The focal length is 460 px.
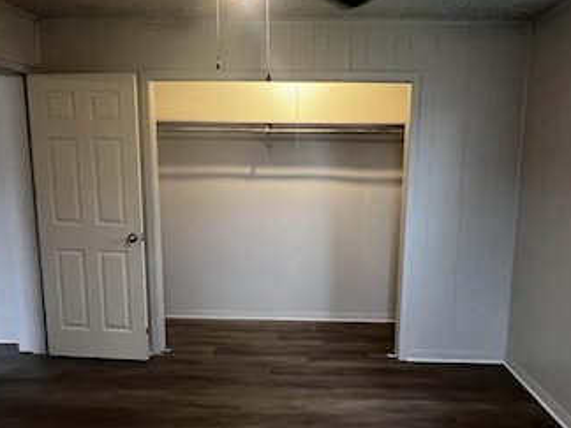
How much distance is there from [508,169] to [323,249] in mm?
1665

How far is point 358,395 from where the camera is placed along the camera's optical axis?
9.55 ft

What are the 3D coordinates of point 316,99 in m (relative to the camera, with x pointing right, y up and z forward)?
(0.26, 0.95, 3.84)

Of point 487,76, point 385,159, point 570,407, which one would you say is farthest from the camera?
point 385,159

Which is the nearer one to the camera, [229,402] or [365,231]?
[229,402]

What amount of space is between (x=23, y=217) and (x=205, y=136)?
1.55 metres

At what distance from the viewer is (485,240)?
3.28m

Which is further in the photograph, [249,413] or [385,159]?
[385,159]

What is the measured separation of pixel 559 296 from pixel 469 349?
0.92 m

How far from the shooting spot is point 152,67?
320cm

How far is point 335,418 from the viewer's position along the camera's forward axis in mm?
2649

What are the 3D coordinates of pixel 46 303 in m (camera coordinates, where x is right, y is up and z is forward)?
(-1.76, -0.66, 3.40)

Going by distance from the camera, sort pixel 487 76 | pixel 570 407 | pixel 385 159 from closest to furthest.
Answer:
pixel 570 407 < pixel 487 76 < pixel 385 159

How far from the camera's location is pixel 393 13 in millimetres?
2963

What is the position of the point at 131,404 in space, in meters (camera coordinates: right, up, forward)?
(-0.94, -1.16, 2.81)

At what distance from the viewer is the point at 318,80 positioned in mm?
3198

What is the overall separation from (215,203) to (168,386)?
168 centimetres

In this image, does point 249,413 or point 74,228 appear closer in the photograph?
point 249,413

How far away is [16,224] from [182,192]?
1.33 meters

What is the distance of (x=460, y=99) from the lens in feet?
10.4

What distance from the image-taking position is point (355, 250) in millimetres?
4154

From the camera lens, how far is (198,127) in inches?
155

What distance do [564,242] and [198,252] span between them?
2.90 m
